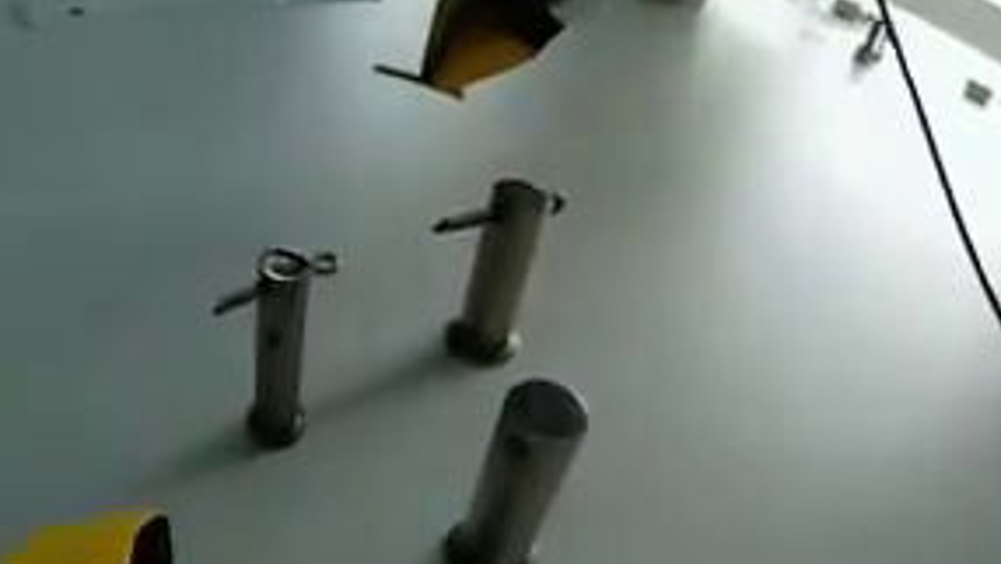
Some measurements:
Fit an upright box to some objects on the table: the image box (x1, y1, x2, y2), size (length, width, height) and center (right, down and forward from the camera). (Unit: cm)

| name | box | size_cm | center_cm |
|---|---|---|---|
| metal cylindrical pin | [214, 249, 336, 448] | [2.4, 1.3, 6.2] | [-6.3, 2.2, 19.9] |

